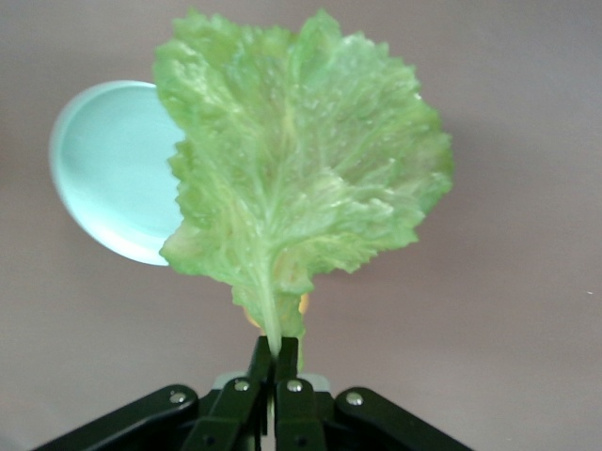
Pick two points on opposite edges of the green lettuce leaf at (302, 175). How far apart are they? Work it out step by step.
Physical span ≈ 13.1 cm
Edges: (156, 53), (389, 248)
Apparent span = sqrt((389 - 156)^2 + (248 - 53)^2) = 304 px
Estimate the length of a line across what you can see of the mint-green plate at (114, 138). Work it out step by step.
Physical span ≈ 18.5 cm
Edges: (114, 251), (118, 81)
Apparent span = sqrt((118 - 114)^2 + (251 - 81)^2) = 170 px
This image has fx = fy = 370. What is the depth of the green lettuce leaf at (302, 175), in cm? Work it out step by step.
Depth = focal length * physical span / apparent span = 370 * 13.1 / 304 = 15.9 cm
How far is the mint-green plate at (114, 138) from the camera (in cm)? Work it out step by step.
Depth = focal length * physical span / apparent span = 370 * 18.5 / 170 = 40.3 cm
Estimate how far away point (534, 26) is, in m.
0.329
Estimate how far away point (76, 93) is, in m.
0.368
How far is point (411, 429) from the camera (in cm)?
9.5
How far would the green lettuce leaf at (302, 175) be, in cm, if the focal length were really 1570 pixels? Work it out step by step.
Depth = focal length * physical span / apparent span = 1570 * 13.1 / 304 = 67.7 cm
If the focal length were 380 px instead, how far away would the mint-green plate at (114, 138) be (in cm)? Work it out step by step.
Depth = focal length * physical span / apparent span = 380 * 18.5 / 170 = 41.4 cm
